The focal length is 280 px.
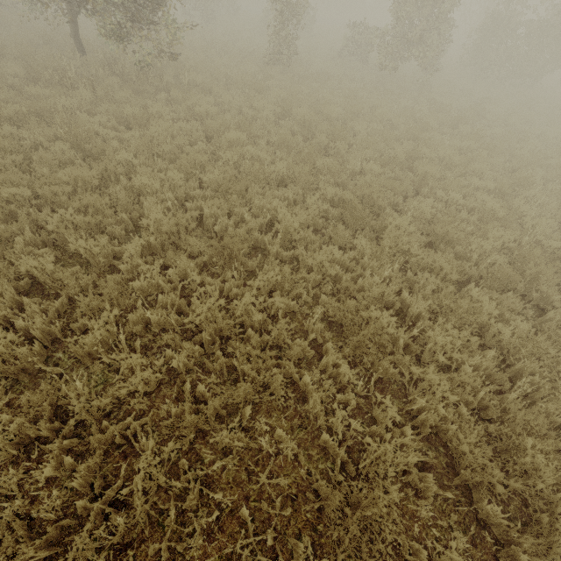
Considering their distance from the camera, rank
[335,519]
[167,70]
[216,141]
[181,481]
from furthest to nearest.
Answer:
[167,70]
[216,141]
[181,481]
[335,519]

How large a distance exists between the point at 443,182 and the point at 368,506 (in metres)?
7.54

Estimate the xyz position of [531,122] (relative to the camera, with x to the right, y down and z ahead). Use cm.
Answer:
(1123, -707, 1254)

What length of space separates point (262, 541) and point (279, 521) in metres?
0.22

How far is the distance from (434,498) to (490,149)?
10.7 m

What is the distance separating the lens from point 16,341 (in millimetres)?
3260

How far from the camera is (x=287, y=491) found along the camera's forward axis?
2.99m

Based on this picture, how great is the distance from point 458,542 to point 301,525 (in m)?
1.59

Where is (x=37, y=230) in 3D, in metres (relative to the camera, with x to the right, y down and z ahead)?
(-4.43, -0.90, 5.11)

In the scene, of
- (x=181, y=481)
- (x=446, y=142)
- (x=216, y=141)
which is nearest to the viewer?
(x=181, y=481)

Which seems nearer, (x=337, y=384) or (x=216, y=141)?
(x=337, y=384)

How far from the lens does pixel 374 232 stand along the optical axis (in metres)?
6.10

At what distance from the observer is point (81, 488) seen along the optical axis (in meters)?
2.70

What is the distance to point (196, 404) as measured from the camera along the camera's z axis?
3.46 m

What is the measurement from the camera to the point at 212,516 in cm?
268

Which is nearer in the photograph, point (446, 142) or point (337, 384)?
point (337, 384)

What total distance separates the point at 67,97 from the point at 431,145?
10.9 metres

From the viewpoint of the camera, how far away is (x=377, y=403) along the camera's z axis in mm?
3520

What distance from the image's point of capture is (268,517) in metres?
2.83

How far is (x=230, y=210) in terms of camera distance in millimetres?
6207

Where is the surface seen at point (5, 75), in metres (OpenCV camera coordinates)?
(-8.97, -6.68, 9.16)

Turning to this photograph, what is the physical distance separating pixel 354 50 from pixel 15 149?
17950 mm
